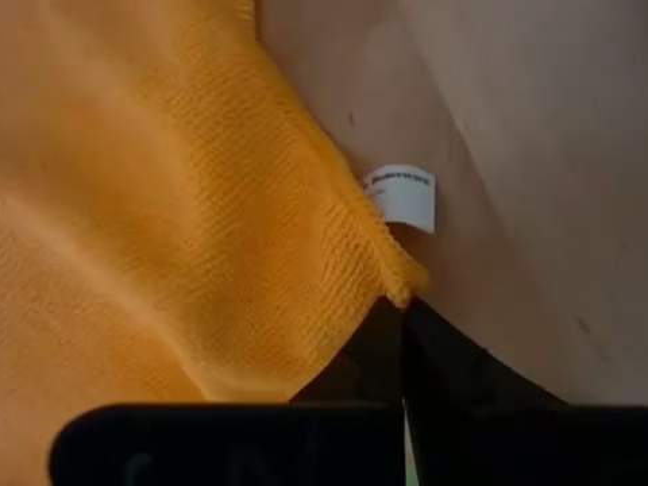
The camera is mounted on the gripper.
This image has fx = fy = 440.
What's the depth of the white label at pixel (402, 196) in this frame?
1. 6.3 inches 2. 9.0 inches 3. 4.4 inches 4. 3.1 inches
3
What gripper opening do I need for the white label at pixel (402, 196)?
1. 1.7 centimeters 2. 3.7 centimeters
1
